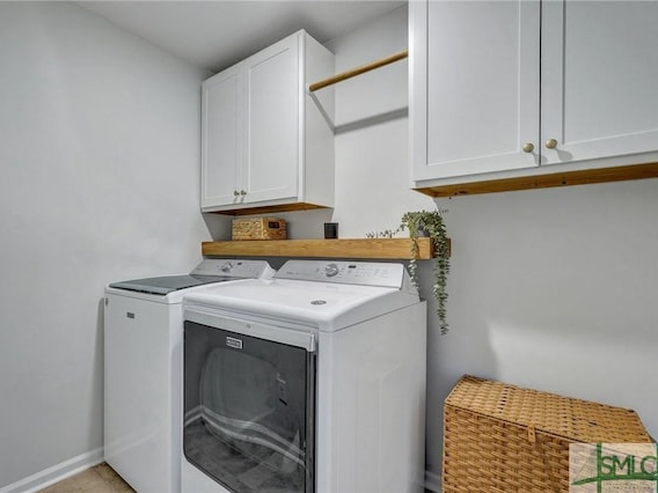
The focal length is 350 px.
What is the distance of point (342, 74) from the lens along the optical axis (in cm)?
181

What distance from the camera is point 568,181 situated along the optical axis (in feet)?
4.43

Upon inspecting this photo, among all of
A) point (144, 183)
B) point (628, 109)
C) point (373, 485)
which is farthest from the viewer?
point (144, 183)

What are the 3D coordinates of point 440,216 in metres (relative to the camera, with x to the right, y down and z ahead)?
(0.54, -0.14, 1.69)

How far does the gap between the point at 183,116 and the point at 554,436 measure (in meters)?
2.56

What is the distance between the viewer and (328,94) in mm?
2040

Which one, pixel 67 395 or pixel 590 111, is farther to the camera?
pixel 67 395

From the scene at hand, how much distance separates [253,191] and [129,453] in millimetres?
1516

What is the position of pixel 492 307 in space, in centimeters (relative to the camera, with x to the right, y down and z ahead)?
(75, 28, 160)

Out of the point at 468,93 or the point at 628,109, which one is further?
the point at 468,93

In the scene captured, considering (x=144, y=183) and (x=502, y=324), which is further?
(x=144, y=183)

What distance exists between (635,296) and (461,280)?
615mm

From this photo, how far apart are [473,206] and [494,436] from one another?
955 mm

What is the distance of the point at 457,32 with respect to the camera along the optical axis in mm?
1319

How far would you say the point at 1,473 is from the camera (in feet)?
5.10

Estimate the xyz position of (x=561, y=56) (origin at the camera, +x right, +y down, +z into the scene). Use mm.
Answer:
(742, -611, 1133)

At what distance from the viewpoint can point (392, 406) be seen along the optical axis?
141 centimetres

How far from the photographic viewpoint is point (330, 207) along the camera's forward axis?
209 centimetres

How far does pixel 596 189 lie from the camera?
1.37 meters

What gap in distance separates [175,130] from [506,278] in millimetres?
2141

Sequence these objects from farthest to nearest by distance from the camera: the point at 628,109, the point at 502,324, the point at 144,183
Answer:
the point at 144,183 > the point at 502,324 > the point at 628,109

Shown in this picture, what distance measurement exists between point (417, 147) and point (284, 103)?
2.95 feet

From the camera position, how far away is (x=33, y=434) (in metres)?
1.65
